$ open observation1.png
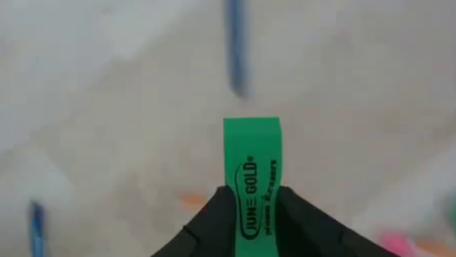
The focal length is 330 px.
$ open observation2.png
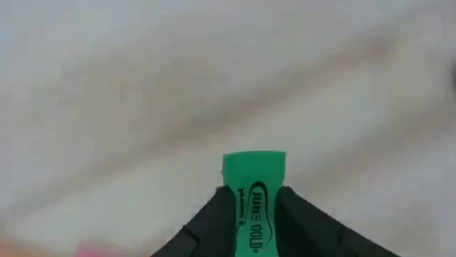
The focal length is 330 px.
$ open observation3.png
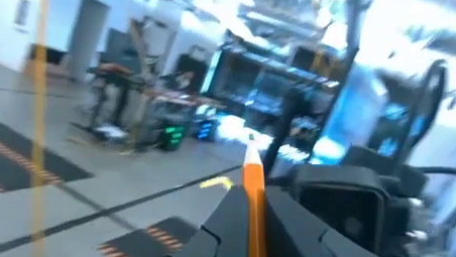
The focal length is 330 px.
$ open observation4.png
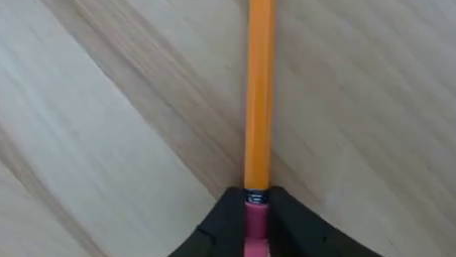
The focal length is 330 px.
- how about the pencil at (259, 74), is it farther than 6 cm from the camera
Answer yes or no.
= yes
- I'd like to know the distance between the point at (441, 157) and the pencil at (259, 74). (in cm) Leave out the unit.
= 5.6
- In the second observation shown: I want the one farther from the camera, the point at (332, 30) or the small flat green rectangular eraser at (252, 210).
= point at (332, 30)
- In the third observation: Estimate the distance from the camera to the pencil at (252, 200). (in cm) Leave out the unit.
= 9.7
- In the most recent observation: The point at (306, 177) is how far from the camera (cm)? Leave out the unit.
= 9.1
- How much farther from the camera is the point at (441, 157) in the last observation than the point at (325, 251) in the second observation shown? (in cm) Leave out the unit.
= 2.6
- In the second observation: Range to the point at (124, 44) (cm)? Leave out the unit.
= 14.9
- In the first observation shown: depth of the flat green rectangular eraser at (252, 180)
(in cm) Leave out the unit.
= 10.7
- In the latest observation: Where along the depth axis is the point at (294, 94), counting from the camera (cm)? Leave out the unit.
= 8.9
